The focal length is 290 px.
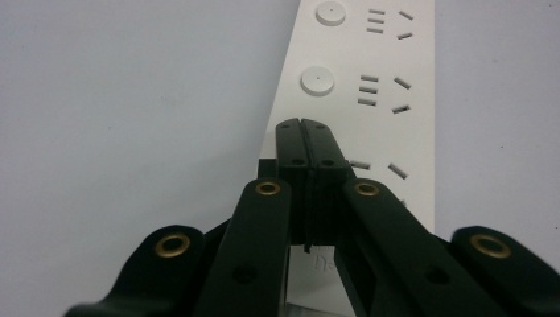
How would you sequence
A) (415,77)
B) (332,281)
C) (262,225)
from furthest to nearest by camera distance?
(415,77), (332,281), (262,225)

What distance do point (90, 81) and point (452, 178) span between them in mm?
208

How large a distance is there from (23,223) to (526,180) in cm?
24.5

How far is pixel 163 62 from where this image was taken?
174 millimetres

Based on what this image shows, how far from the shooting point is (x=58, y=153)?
0.491 feet

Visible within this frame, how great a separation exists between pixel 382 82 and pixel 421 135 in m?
0.030

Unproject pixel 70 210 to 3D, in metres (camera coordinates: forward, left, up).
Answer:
(0.137, 0.101, -0.025)

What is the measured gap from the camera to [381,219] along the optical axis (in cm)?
6.4

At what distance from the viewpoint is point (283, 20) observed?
0.615ft

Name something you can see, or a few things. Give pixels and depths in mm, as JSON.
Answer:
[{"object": "white power strip", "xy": [369, 99], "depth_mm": 126}]

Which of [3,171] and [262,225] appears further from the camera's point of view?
[3,171]

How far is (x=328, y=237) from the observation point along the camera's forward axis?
0.271 feet

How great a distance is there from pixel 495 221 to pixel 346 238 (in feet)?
0.341

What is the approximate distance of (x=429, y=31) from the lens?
142 millimetres

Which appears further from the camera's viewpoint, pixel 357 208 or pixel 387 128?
pixel 387 128

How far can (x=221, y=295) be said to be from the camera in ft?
0.150

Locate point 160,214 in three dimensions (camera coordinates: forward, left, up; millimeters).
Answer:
(136, 57, -27)

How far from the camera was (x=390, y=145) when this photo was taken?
0.384 ft
